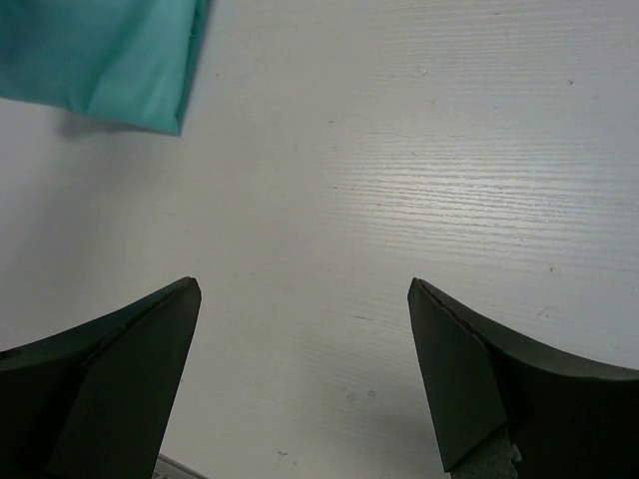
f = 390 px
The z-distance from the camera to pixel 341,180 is 29 cm.
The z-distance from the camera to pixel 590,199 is 22 cm.
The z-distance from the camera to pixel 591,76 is 23 cm.
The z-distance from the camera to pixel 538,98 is 24 cm.
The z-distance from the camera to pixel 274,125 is 32 cm.
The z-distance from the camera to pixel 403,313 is 26 cm.
